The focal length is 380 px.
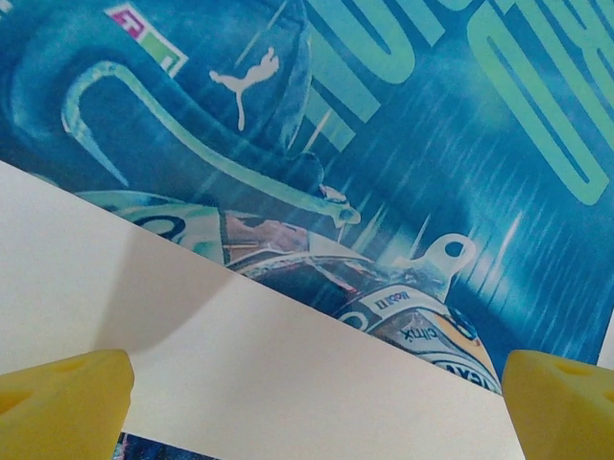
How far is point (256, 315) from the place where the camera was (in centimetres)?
11.5

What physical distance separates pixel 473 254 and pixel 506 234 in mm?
19

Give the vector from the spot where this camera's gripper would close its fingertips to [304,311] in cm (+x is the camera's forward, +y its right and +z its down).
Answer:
(2.8, -0.4, -0.9)

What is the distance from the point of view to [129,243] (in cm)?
10.1

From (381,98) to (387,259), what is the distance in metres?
0.06

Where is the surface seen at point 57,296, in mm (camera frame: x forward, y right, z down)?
(95, -65, 17)

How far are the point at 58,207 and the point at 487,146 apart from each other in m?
0.15

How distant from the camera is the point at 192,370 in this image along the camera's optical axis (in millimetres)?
108

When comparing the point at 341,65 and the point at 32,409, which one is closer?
the point at 32,409

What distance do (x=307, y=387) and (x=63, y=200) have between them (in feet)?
0.29

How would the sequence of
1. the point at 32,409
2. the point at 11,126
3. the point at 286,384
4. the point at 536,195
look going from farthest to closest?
1. the point at 536,195
2. the point at 286,384
3. the point at 11,126
4. the point at 32,409

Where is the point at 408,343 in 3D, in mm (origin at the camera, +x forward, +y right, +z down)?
(134, 35, 40)

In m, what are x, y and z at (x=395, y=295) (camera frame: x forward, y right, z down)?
(0.132, 0.030, 0.023)

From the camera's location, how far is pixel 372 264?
0.423 ft

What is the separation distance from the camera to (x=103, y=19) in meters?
0.10

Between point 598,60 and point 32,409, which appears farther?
point 598,60

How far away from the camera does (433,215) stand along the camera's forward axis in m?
0.14

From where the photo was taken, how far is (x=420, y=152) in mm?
137

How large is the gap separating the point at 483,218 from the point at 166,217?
0.12 metres

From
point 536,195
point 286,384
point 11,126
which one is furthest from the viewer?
point 536,195

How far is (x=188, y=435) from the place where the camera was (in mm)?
107

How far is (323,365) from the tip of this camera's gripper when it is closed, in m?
0.03

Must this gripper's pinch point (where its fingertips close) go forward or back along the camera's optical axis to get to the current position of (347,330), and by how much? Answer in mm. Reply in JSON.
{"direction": "forward", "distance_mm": 33}

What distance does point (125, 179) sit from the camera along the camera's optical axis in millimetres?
100

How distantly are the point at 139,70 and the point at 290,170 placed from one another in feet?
0.16

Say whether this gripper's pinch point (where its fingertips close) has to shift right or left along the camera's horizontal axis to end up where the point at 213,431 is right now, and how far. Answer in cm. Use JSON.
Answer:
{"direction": "left", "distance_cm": 3.0}

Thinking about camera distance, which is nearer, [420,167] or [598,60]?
[420,167]
